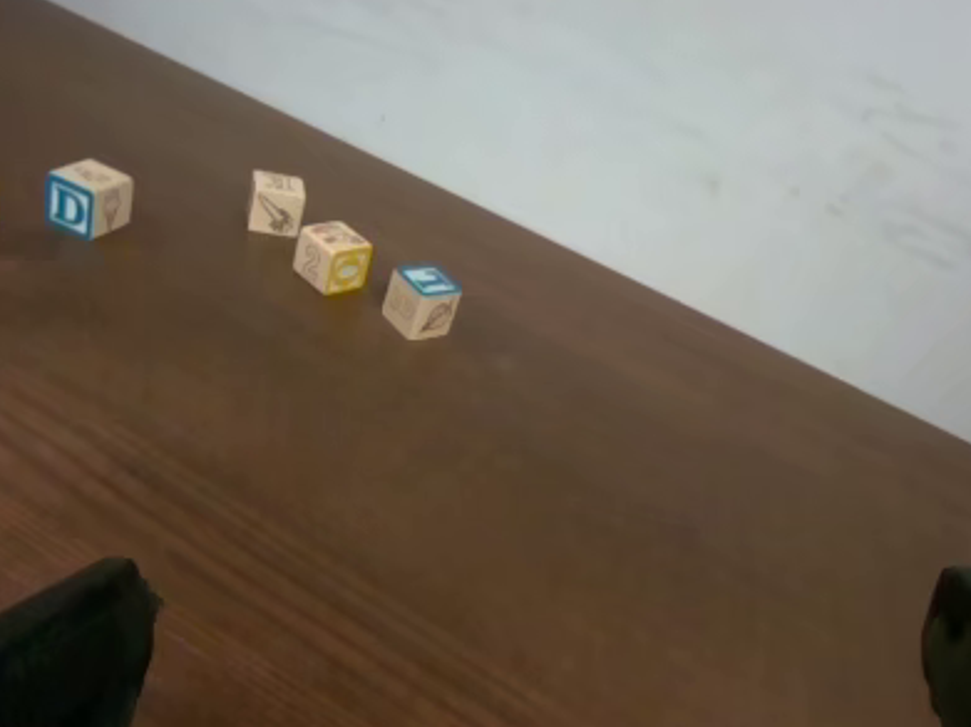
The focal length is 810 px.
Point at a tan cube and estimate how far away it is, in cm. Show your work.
Pixel: (279, 189)
Edge pixels: (272, 234), (281, 175)
Apparent size = √((281 - 272)² + (234 - 175)²) = 60 px
Real size ≈ 3.7 cm
Depth = focal length · real size / apparent size = 810 · 3.7 / 60 = 50.0 cm
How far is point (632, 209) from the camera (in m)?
0.622
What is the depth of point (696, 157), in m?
0.590
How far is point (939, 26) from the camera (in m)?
0.509
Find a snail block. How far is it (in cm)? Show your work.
Pixel: (85, 187)
Edge pixels: (89, 160), (89, 236)
Apparent size = 236 - 160 = 76 px
Real size ≈ 4.3 cm
Depth = focal length · real size / apparent size = 810 · 4.3 / 76 = 45.8 cm
